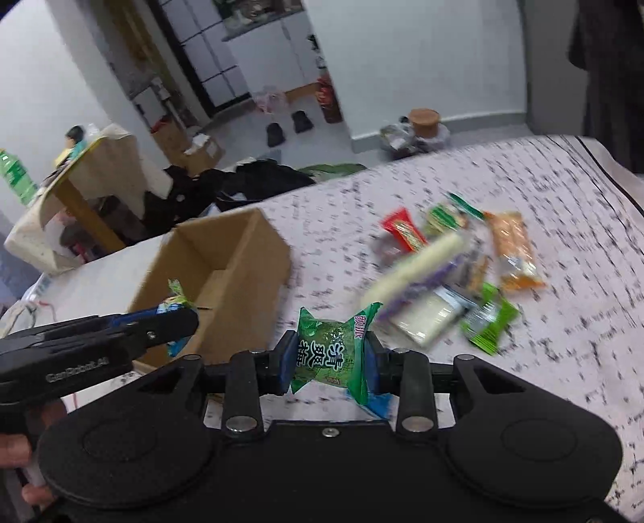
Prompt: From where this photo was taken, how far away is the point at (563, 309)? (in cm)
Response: It's roughly 22.5 cm from the lens.

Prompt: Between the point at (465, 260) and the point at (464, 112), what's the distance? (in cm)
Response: About 128.6 cm.

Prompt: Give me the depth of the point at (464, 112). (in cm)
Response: About 121.0 cm from the camera.

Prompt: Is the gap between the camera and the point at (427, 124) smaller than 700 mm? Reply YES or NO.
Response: NO.

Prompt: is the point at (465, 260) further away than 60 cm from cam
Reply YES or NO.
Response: NO.

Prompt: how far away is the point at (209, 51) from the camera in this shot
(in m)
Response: That's 2.275 m.

